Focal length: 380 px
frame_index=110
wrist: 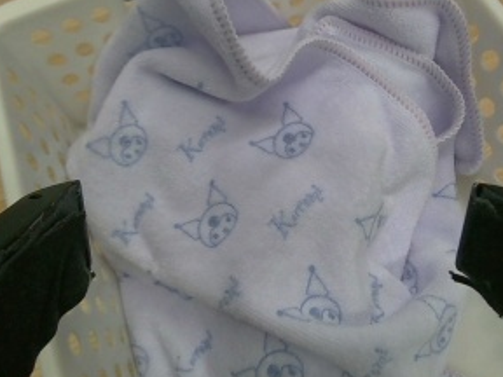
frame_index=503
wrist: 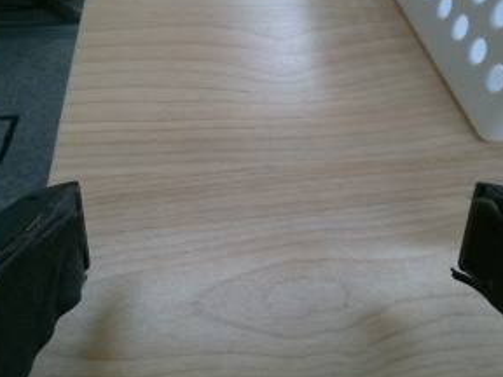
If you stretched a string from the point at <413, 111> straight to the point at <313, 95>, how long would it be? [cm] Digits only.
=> 4.1
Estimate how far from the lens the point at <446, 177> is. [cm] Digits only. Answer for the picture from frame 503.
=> 13.8
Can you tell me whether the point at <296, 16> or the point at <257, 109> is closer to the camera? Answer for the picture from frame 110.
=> point at <257, 109>
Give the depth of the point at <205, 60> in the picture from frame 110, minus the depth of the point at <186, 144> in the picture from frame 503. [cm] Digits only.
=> 3.2
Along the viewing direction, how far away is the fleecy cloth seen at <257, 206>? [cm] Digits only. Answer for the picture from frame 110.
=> 15.8
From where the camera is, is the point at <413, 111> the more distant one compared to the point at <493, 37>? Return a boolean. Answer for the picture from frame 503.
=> True
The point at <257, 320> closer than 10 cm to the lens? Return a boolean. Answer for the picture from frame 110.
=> False
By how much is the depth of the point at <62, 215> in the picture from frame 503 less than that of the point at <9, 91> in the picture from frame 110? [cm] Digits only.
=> 8.0
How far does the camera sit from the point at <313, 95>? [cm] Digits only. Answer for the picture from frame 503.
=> 15.7
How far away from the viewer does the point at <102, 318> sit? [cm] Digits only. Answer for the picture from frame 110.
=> 15.9
